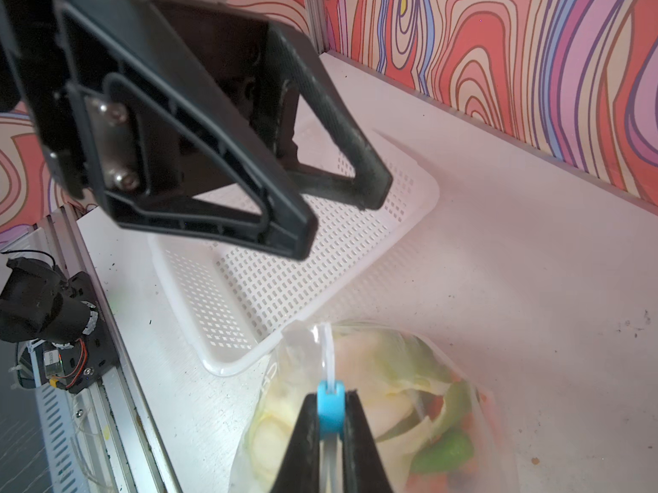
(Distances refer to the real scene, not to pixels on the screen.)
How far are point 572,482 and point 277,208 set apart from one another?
0.417 meters

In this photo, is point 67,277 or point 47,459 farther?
point 67,277

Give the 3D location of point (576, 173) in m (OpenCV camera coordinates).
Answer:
(0.429, -0.118, 0.488)

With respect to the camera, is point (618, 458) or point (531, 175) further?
point (531, 175)

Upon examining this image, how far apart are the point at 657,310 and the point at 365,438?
496 millimetres

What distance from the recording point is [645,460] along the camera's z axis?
291mm

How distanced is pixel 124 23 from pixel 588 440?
476 millimetres

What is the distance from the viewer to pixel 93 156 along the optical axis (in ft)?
0.294

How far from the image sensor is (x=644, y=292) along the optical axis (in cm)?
36.8

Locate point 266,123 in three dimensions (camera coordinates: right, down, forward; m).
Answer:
(-0.030, -0.054, 0.135)

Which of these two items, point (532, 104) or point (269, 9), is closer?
point (532, 104)

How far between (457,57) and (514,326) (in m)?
0.479

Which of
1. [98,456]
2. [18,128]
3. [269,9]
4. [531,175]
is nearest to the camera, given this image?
[98,456]

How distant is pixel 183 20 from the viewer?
0.093 metres

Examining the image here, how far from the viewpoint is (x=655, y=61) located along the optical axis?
14.22 inches

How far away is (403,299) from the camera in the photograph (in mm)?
411

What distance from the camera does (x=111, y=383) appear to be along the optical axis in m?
0.421

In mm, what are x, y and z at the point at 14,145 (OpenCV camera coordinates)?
(-572, -173, 526)

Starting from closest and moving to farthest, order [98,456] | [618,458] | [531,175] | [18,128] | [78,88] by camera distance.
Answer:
[78,88]
[618,458]
[98,456]
[531,175]
[18,128]

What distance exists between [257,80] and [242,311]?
354 mm

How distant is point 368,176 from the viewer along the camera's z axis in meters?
0.111

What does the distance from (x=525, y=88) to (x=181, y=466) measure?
2.443 feet

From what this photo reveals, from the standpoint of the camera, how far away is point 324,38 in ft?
2.574
